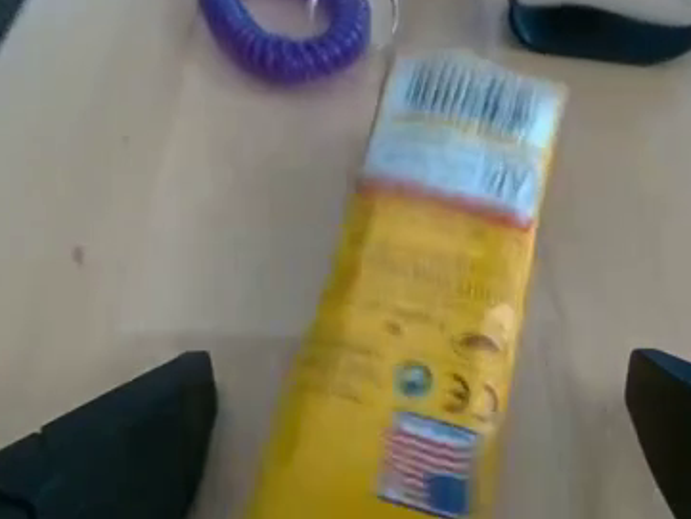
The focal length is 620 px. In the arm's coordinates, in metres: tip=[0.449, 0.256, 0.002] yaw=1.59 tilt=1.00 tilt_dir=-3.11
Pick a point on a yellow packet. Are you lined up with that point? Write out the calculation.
Yellow packet: pixel (410, 382)
Going straight down, the gripper lands at: (434, 371)
Error right in the image: about -0.004 m
Error up in the image: about -0.007 m
Image right, in the arm's axes = (cos(yaw), sin(yaw)) = (cos(1.59), sin(1.59)) = (-0.019, 1.000)
Image up, in the arm's axes = (-sin(yaw), cos(yaw)) = (-1.000, -0.019)
Move = error right * image right + error up * image up = -0.004 * (-0.019, 1.000) + (-0.007) * (-1.000, -0.019) = (0.007, -0.004) m
New position = tip + move = (0.449, 0.256) + (0.007, -0.004) = (0.456, 0.252) m
Distance to move = sqrt(0.007^2 + (-0.004)^2) = 0.008 m
Lined up (within 0.02 m)? 0.008 < 0.02, so yes
